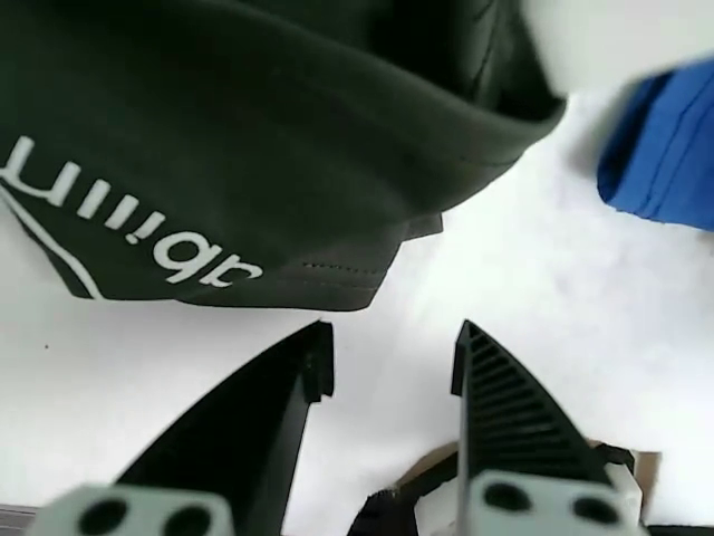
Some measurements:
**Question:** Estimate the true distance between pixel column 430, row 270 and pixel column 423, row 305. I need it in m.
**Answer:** 0.014 metres

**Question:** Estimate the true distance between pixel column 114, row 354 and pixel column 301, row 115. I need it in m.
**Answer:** 0.127 metres

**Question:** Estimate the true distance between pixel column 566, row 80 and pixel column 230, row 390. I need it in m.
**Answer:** 0.096 metres

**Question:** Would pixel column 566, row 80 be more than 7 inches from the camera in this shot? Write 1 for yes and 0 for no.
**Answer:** 0

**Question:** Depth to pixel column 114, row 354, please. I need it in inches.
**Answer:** 7.0 inches

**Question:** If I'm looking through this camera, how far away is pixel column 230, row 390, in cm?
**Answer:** 10.4 centimetres

